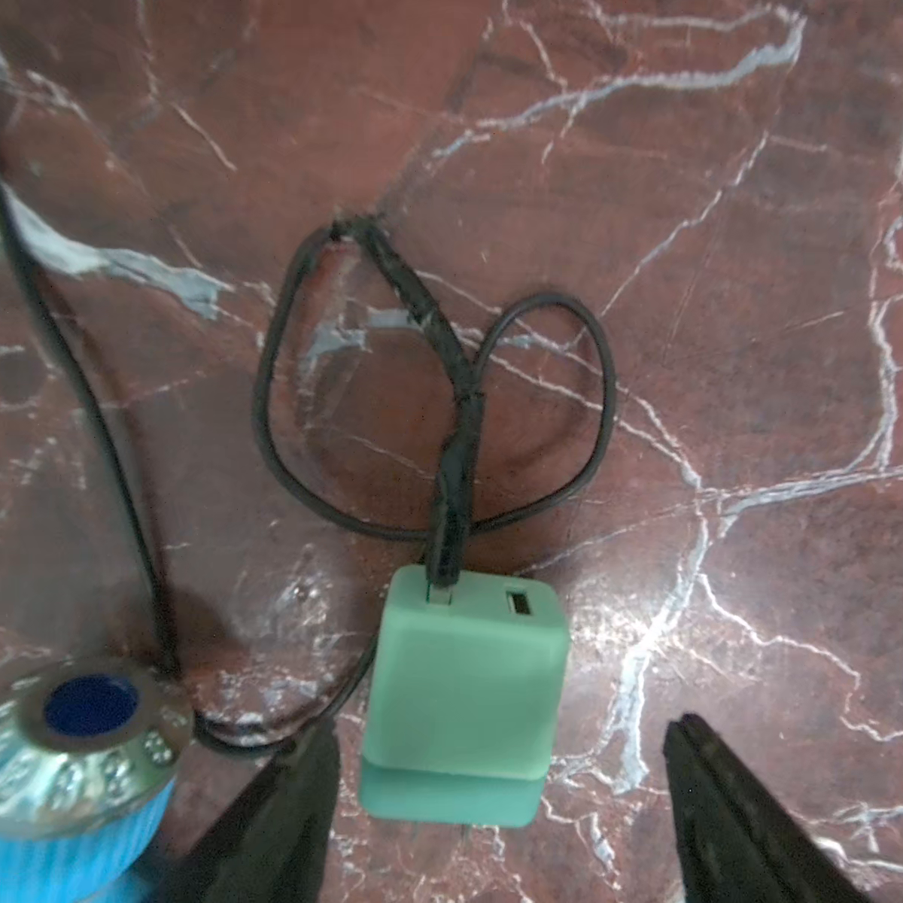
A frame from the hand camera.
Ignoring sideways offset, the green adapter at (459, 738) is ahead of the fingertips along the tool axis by 7 mm.
